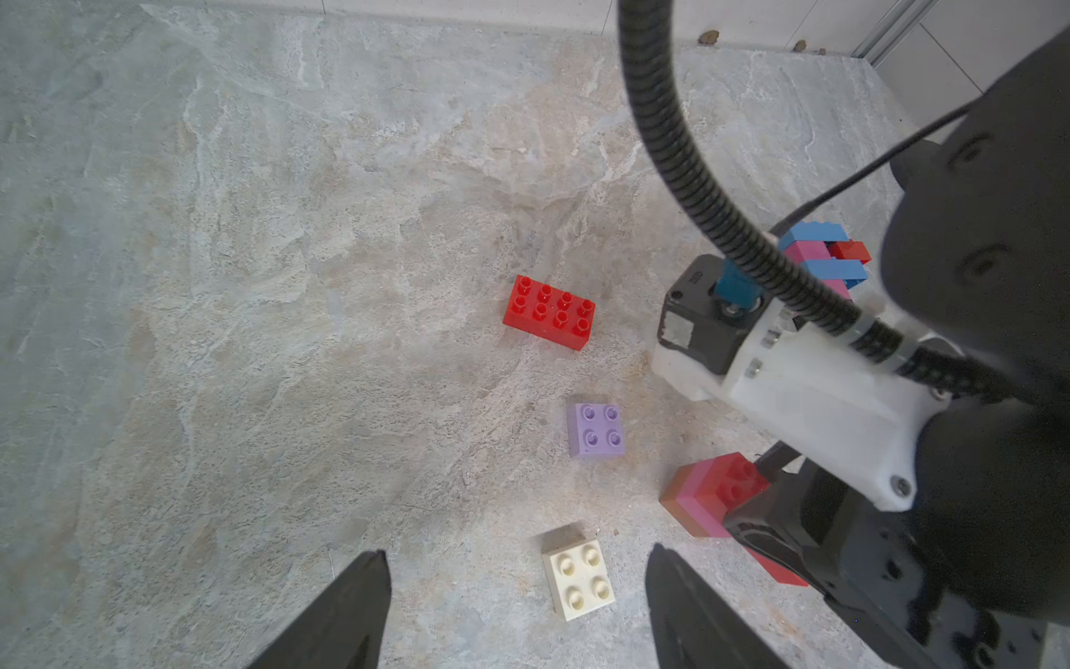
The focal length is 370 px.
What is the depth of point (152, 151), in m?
0.270
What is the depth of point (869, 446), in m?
0.117
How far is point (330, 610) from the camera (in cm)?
7.1
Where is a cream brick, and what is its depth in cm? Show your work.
Position in the image: (579, 579)
Opposite edges: (550, 587), (607, 571)
Apparent span = sqrt((607 - 550)**2 + (587 - 571)**2) = 59 px
True span ~ 3.3 cm
Distance = focal length * true span / apparent span = 370 * 3.3 / 59 = 20.7 cm
